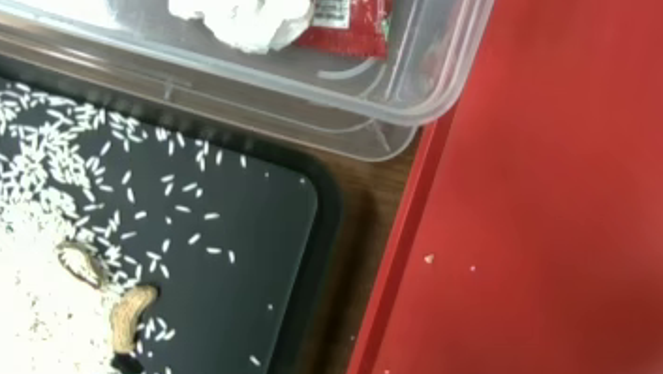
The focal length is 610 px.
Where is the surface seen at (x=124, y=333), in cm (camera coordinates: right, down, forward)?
(-9.7, 7.1, 30.7)

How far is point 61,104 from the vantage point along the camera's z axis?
303mm

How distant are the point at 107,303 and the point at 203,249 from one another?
0.051 metres

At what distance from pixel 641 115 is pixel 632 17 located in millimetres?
52

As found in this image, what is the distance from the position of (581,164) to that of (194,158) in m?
0.199

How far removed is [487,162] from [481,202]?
0.021 metres

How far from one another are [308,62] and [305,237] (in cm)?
8.5

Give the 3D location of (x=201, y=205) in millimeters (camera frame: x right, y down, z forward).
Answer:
(-61, 10, 308)

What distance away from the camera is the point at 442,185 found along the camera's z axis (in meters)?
0.312

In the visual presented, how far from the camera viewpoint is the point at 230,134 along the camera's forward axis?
30.7 cm

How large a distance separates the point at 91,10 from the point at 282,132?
0.099 meters

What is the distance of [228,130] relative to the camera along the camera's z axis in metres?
0.307

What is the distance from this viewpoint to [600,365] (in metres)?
0.321

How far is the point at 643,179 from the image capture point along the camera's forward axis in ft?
1.039

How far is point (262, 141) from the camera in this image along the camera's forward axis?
30.7 centimetres

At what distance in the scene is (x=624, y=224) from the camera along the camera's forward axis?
1.041ft

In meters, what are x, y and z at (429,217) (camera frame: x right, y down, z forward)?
(0.051, 0.016, 0.312)

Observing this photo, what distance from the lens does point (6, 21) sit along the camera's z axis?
0.299 m
